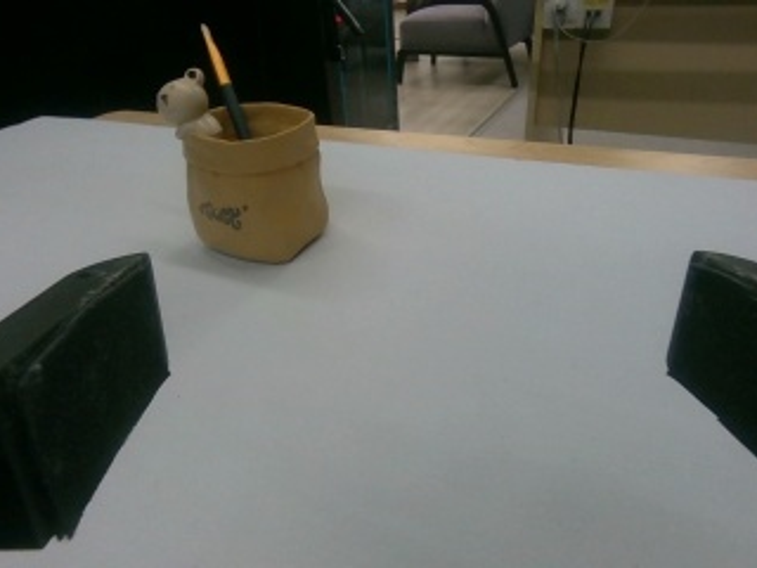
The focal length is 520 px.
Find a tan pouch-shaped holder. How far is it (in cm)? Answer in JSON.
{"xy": [256, 181], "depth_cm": 27.9}
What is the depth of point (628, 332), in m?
0.233
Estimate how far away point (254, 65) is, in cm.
142.3
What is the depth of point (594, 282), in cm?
26.8
